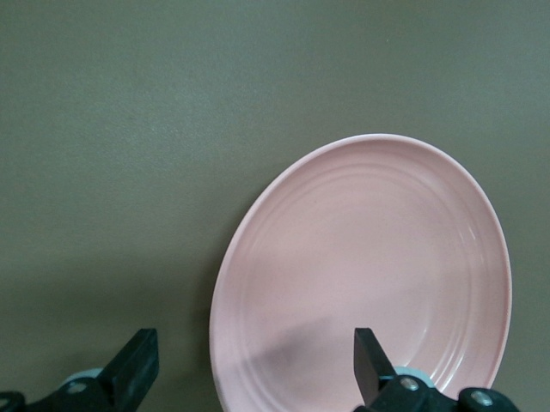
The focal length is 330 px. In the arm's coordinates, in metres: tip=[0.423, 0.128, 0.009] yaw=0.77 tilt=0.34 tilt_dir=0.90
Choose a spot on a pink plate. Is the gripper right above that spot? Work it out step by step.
Pink plate: pixel (375, 233)
Spot straight below the gripper: (248, 324)
Gap right in the picture ≈ 0.085 m
Gap up in the picture ≈ 0.043 m
Picture right, in the arm's axes = (cos(yaw), sin(yaw)) = (cos(0.77), sin(0.77)) = (0.718, 0.696)
Picture up, in the arm's axes = (-sin(yaw), cos(yaw)) = (-0.696, 0.718)
Move = gap right × picture right + gap up × picture up = 0.085 × (0.718, 0.696) + 0.043 × (-0.696, 0.718) = (0.031, 0.090) m
Goal = tip + move = (0.423, 0.128) + (0.031, 0.090) = (0.454, 0.218) m
Length of the move = √(0.031² + 0.090²) = 0.095 m
Lined up (within 0.02 m)? 0.095 ≥ 0.02, so no
